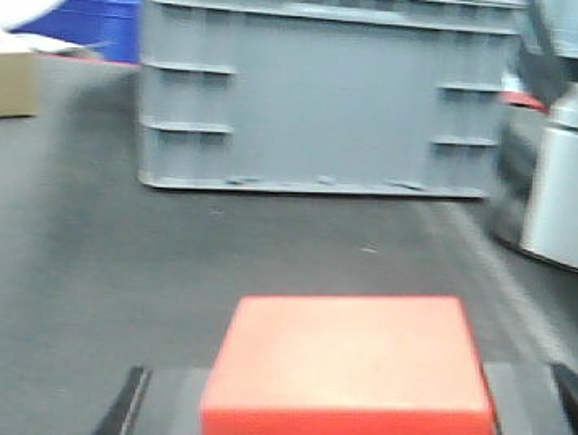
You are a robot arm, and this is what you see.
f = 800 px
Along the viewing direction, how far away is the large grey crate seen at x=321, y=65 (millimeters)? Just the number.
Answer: 846
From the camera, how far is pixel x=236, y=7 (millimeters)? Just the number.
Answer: 807
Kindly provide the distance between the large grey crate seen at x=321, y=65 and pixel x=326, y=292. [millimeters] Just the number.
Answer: 275
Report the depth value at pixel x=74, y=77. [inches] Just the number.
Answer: 50.0
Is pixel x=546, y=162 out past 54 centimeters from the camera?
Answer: Yes
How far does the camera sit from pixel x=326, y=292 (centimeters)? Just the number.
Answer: 68.6
